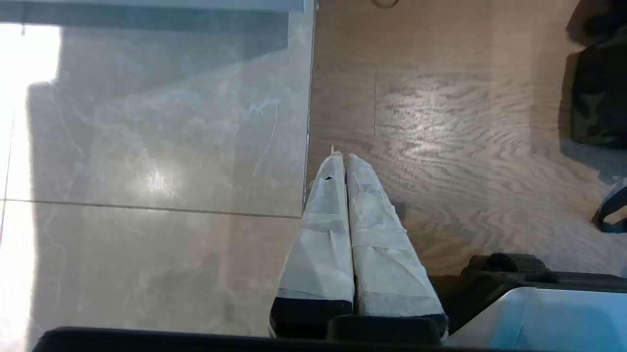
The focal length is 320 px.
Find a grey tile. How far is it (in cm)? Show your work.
Position in the image: (164, 122)
Endpoints: (27, 97), (307, 114)
Size in the image = √((307 − 27)² + (114 − 97)²) = 281 px
Actual size ≈ 59.0 cm
Depth = focal length × actual size ÷ size in the image = 320 × 59.0 ÷ 281 = 67.2 cm
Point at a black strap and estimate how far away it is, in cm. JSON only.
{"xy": [610, 208], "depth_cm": 60.2}
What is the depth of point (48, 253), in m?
0.64
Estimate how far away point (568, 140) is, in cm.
61.8
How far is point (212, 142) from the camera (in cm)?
63.2
